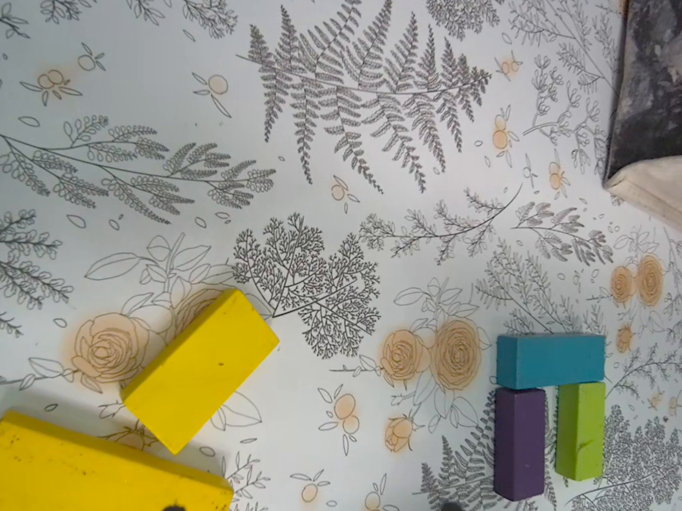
Give me the range from the camera to the long teal block @ column 537, row 360. (in meters) Just the number.
Answer:
0.268
For a two-finger grasp, how wide is the purple block @ column 519, row 406 (meters)? Just the number.
Answer:
0.031
distance from the short lime green block @ column 579, row 398 to the purple block @ column 519, row 406 (meters)? Just the number.
Answer:
0.060
